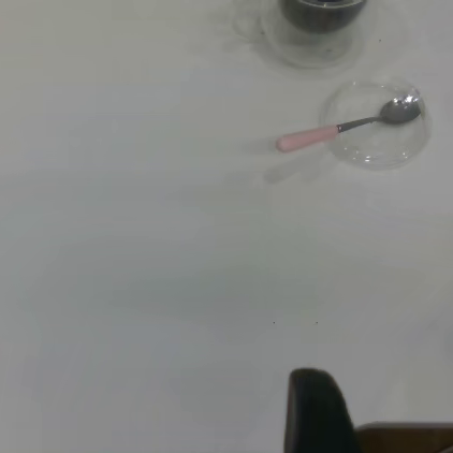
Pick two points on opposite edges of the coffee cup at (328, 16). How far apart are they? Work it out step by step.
Real size ≈ 5.7 cm
Endpoints: (285, 16), (355, 16)
Apparent size = 355 - 285 = 70 px
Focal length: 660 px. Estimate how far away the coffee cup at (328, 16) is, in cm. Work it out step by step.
Distance from the camera = focal length * real size / apparent size = 660 * 5.7 / 70 = 53.7 cm
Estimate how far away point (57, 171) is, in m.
0.544
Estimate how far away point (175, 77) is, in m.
0.585
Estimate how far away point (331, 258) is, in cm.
50.6
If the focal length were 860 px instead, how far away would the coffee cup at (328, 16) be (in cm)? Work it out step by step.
Distance from the camera = focal length * real size / apparent size = 860 * 5.7 / 70 = 70.0 cm
